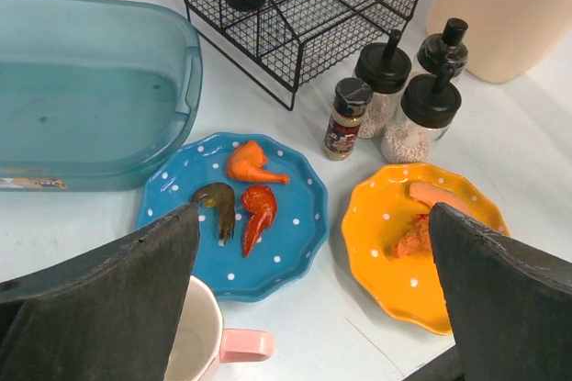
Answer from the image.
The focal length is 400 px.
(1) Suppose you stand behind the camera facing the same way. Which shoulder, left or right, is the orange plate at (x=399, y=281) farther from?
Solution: left
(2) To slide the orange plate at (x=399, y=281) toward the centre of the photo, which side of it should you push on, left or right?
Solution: right
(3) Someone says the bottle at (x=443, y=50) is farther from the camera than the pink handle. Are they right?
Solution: yes
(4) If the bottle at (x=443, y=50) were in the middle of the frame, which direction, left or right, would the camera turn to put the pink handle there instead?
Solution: left
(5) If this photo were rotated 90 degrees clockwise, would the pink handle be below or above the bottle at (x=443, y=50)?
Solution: above
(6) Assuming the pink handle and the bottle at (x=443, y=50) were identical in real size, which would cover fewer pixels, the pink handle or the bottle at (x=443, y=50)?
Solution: the bottle
